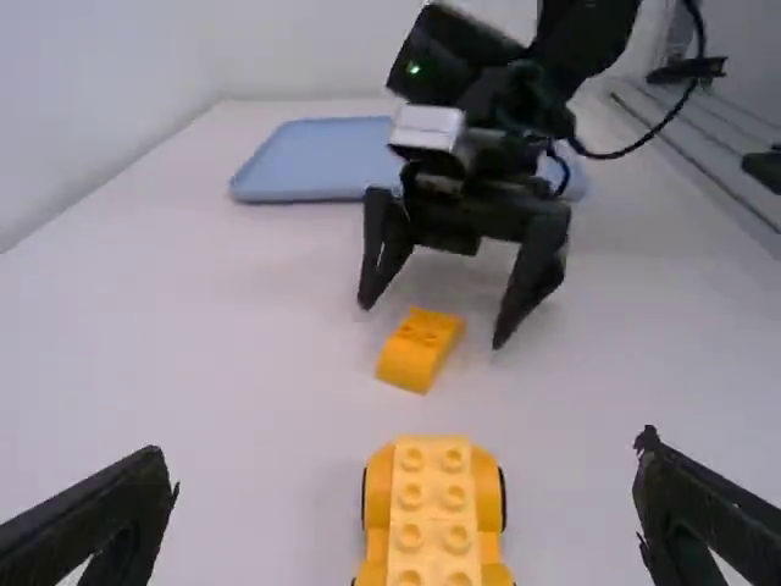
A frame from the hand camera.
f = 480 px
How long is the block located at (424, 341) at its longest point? 55 mm
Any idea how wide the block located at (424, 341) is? 34 mm
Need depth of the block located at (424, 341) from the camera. 285 mm
